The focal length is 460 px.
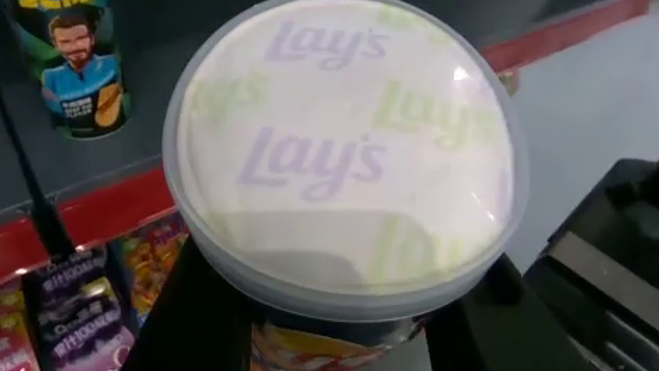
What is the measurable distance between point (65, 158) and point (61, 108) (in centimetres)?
3.7

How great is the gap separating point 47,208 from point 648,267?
561mm

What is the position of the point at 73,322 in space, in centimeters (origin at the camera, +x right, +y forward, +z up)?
(-36.5, 62.8, -19.7)

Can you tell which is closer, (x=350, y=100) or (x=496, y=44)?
(x=350, y=100)

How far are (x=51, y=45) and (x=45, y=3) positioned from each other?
3.0cm

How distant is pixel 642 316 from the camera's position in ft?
1.535

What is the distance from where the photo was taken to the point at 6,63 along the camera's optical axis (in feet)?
1.254

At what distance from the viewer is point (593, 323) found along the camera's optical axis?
0.479 metres

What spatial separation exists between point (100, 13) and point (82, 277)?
1.647 ft

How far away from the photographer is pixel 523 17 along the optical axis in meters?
0.563

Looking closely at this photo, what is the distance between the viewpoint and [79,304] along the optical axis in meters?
0.643

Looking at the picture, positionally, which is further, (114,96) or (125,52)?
(125,52)

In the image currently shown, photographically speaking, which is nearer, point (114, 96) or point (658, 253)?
point (114, 96)

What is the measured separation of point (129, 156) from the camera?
339 millimetres

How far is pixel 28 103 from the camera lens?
0.359 m

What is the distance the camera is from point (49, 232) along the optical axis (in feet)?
1.023

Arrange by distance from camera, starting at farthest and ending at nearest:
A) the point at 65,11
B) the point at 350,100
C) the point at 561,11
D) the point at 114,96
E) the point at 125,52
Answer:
the point at 561,11, the point at 125,52, the point at 114,96, the point at 65,11, the point at 350,100

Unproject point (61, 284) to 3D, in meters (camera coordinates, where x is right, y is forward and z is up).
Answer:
(-0.399, 0.652, -0.148)

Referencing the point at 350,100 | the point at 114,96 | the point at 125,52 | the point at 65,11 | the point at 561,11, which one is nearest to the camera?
the point at 350,100

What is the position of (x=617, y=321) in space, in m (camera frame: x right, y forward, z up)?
(0.288, 0.475, -0.136)

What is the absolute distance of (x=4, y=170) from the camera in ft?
1.028

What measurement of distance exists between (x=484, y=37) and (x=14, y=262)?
0.496 meters

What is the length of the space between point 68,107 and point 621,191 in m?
0.556
